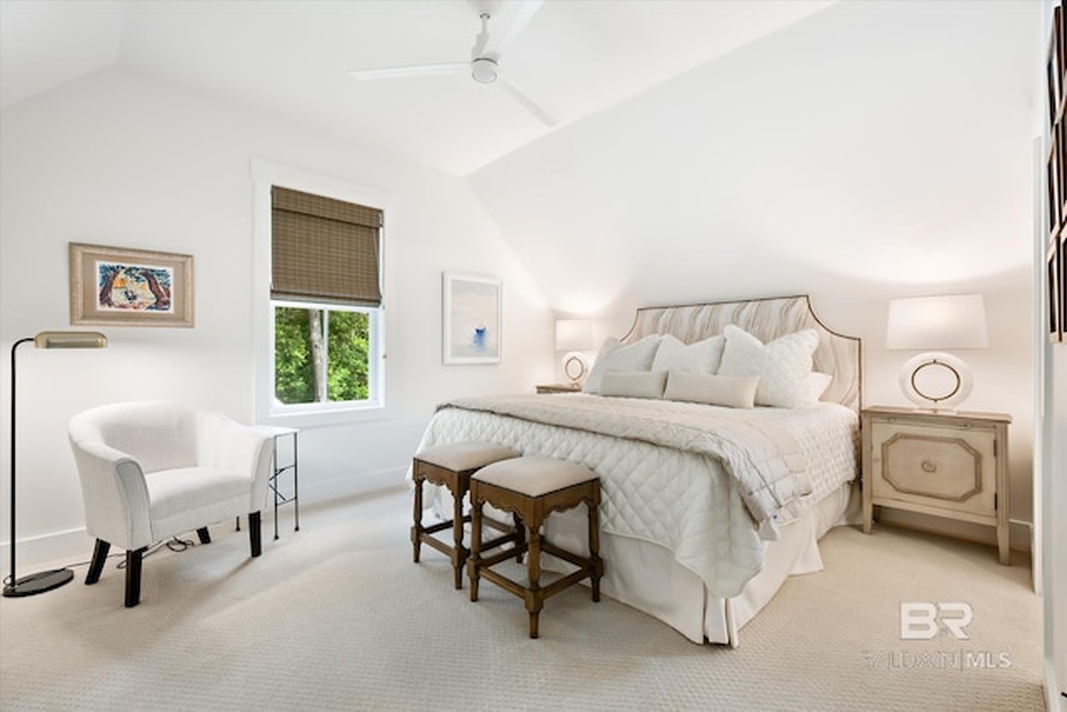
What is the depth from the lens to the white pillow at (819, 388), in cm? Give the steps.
Edge pixels: (815, 371), (815, 403)
Physical size parallel to the image plane ≈ 21.4 cm
Size in pixels = 403 - 371 = 32 px
Focal length ≈ 500 px
Distance from the camera = focal length · physical size / size in pixels = 500 · 21.4 / 32 = 334.4 cm
